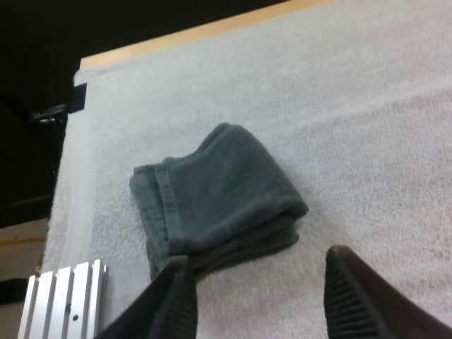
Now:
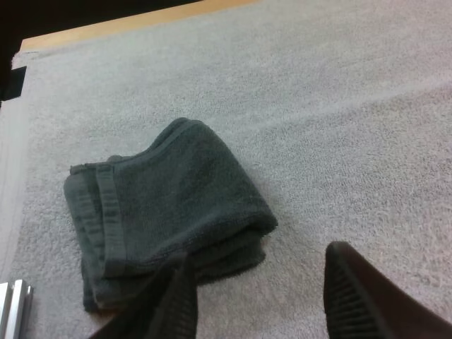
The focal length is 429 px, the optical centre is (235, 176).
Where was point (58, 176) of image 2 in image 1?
[121, 177]
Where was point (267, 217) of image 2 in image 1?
[299, 204]
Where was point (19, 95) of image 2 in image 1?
[82, 108]
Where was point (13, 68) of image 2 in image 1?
[75, 84]
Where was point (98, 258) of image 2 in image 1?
[162, 240]
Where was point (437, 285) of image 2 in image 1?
[449, 258]
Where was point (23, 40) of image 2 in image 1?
[82, 59]
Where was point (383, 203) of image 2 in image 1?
[403, 190]
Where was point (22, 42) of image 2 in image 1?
[81, 61]
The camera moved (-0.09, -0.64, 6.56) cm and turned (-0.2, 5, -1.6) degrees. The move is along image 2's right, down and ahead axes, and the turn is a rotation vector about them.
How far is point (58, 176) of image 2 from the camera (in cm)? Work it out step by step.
In image 1: (121, 177)
Lens distortion: small
Corrected for the turn = (121, 177) rotated by (0.2, -5, 1.6) degrees = (80, 172)
Shift in x = 80 - 58 = 22 px
Pixels from centre = 80 - 235 = -155 px
Depth = (focal length × move right - pixels from centre × move ahead) / shift = (429 × (-0.09) - (-155) × 6.56) / 22 = (-38.61 - (-1016.8)) / 22 = 978.19 / 22 = 44.5 cm
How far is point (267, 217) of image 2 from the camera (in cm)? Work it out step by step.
In image 1: (299, 204)
Lens distortion: small
Corrected for the turn = (299, 204) rotated by (0.2, -5, 1.6) degrees = (260, 203)
Shift in y = 203 - 217 = -14 px
Pixels from centre = 203 - 176 = 27 px
Depth = (focal length × move down - pixels from centre × move ahead) / shift = (429 × (-0.64) - 27 × 6.56) / (-14) = (-274.56 - 177.12) / (-14) = -451.68 / (-14) = 32.3 cm
